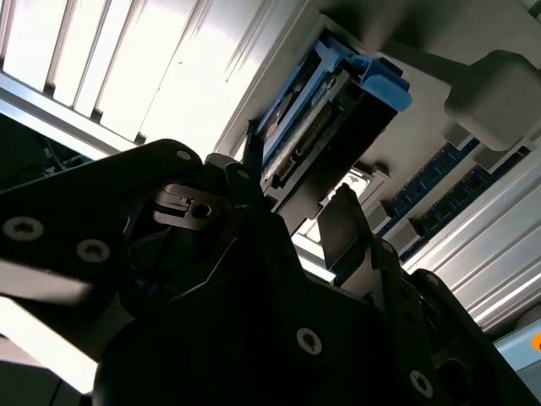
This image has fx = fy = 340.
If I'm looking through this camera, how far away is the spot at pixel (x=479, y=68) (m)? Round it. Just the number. 0.13
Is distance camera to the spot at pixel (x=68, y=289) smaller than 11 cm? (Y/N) Y.
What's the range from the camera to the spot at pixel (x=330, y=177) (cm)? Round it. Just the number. 13
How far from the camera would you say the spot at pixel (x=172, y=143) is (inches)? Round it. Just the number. 4
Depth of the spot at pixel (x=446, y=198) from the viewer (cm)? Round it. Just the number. 30
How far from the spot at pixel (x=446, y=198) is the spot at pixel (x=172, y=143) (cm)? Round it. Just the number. 27
